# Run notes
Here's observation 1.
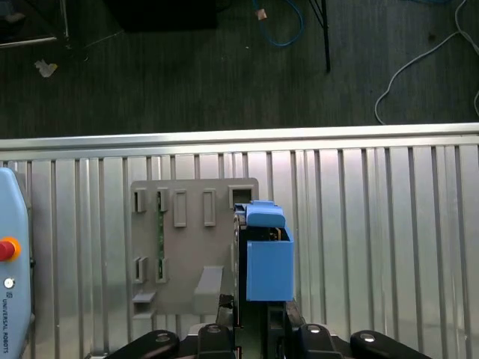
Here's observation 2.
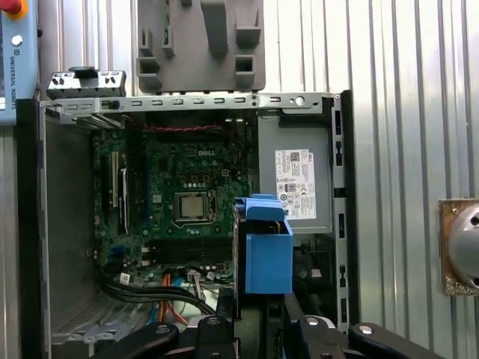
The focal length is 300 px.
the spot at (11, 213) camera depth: 47.9 cm
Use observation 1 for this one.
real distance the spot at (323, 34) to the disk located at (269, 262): 144.4 cm
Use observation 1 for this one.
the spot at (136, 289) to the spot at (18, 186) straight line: 23.9 cm
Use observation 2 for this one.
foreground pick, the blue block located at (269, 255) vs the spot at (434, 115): the blue block located at (269, 255)
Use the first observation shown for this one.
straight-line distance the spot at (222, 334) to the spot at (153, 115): 129.5 cm
